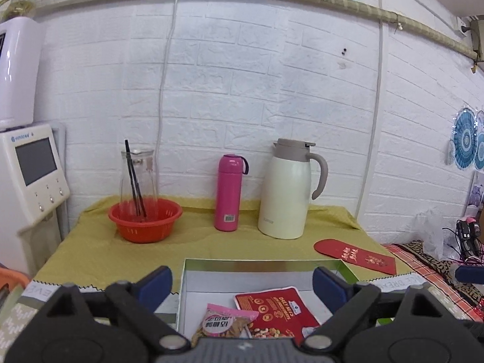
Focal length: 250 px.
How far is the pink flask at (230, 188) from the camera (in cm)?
65.9
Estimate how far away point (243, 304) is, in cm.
37.0
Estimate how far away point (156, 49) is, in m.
0.536
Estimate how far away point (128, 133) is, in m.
0.601
